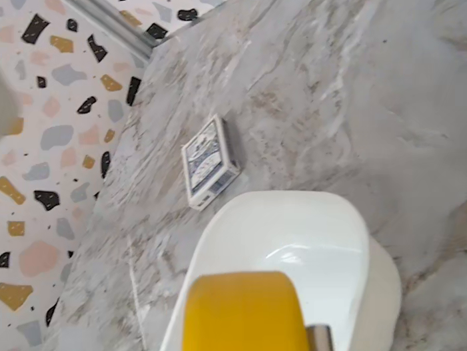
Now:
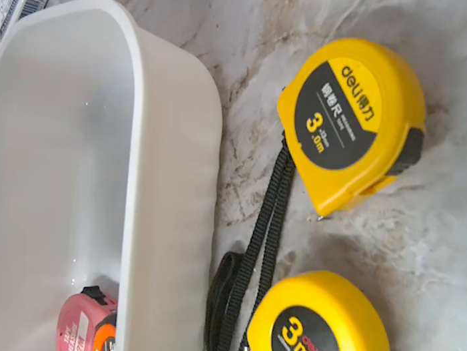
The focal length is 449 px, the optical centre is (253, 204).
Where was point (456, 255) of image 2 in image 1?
out of view
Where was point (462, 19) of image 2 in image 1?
out of view
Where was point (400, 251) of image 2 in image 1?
out of view
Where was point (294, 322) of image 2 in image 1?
out of view
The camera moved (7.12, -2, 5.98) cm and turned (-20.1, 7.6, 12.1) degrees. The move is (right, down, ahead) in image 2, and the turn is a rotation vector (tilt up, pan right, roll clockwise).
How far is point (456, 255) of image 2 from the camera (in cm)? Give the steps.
Same point in image 1: out of view, so can't triangulate
Depth ≈ 16.8 cm
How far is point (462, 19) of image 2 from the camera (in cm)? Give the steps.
Same point in image 1: out of view, so can't triangulate
Depth ≈ 16.8 cm
